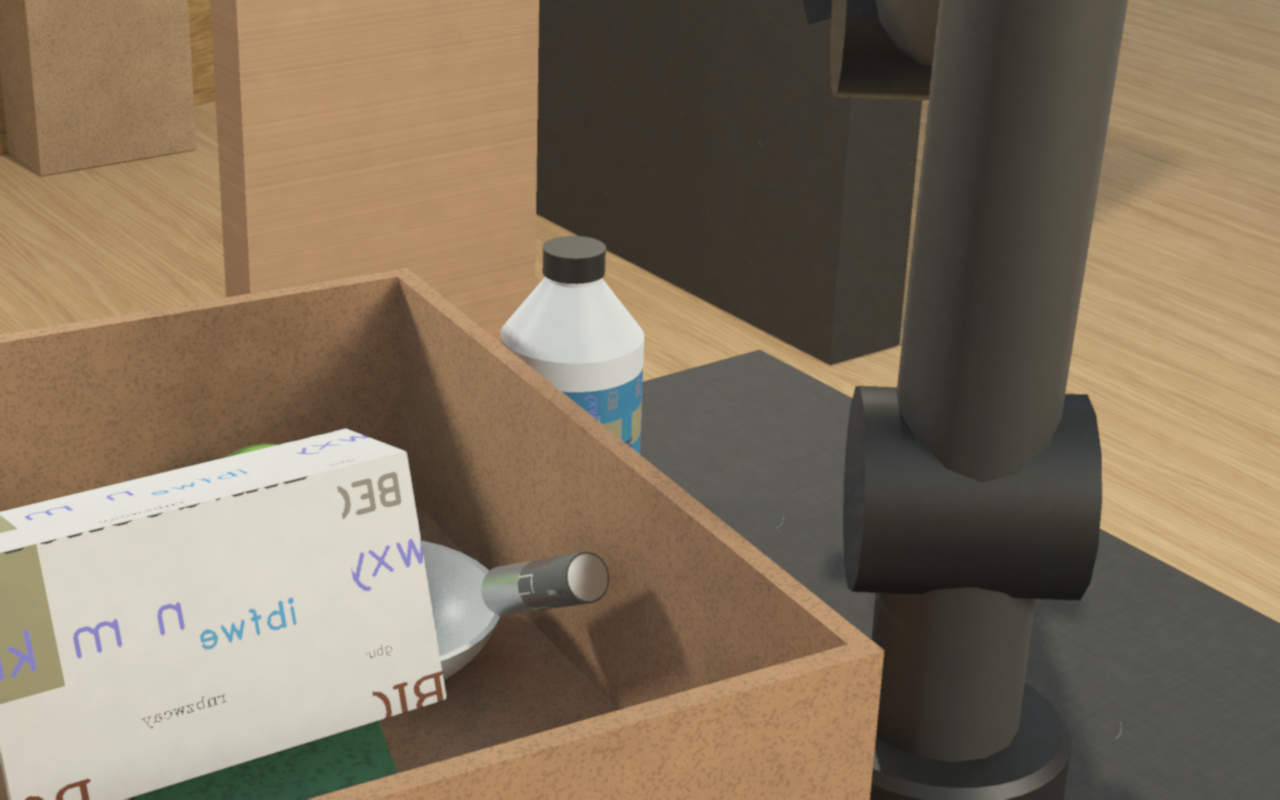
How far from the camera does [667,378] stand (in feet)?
3.963

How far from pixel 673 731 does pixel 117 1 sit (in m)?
2.994

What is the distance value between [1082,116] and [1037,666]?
33.2 centimetres

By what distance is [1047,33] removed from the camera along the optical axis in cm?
66.1

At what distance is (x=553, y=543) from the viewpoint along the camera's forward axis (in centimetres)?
91.1

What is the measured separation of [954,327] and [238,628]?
279mm

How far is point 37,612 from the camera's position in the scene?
0.718 metres

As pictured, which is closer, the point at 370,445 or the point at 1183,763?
the point at 370,445

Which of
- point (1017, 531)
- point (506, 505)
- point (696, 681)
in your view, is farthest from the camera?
point (506, 505)

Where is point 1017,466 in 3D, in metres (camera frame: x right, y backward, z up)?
(0.136, -0.747, -0.024)

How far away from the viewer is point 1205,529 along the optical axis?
246.0cm

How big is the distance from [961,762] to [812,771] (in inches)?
4.20

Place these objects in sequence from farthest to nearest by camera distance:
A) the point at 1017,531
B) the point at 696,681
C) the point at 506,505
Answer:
1. the point at 506,505
2. the point at 696,681
3. the point at 1017,531

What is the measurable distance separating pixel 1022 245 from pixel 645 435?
461 mm

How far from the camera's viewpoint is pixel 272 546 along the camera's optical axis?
2.483 feet

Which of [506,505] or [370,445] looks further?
[506,505]

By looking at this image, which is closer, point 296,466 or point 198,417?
point 296,466

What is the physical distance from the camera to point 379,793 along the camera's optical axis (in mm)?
627

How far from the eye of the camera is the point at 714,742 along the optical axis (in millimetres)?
688

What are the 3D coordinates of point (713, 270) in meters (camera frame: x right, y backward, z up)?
(0.107, -3.025, 0.189)

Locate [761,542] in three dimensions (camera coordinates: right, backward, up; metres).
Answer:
(0.060, -1.030, -0.071)

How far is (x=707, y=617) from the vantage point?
0.800 m

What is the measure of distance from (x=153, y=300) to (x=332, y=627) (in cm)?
231.0
